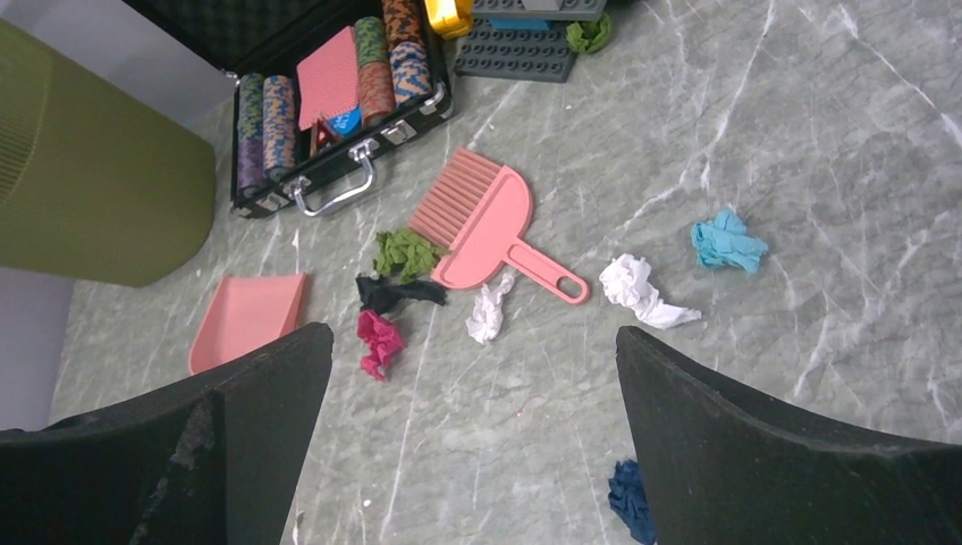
* **the dark blue scrap at 626,496 camera distance:** 31 cm
* **the dark blue scrap at 626,496 lateral position vs fingertips:** 9 cm to the right
* **tool tip to the pink brush at 472,215:** 30 cm
